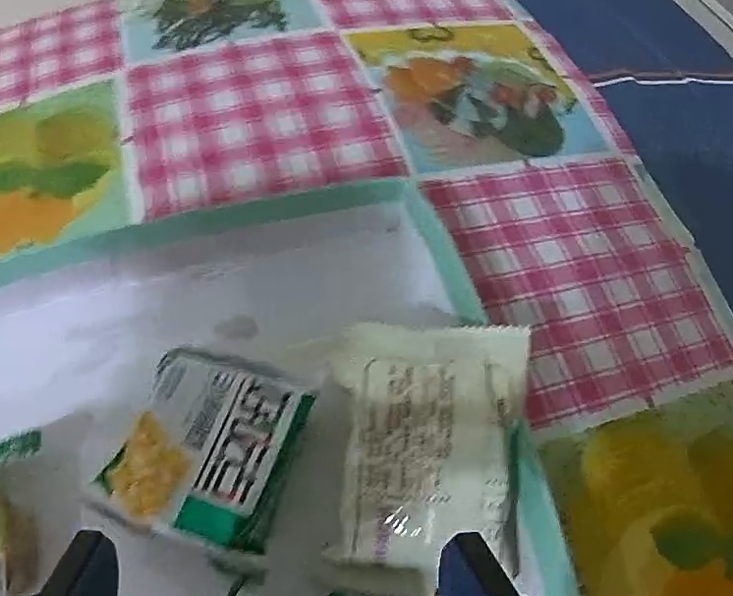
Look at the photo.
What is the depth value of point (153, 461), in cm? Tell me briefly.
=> Looks like 16.9 centimeters.
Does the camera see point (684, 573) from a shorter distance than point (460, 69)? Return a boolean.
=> True
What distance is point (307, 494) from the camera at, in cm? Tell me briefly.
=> Estimated at 19.6 centimeters.
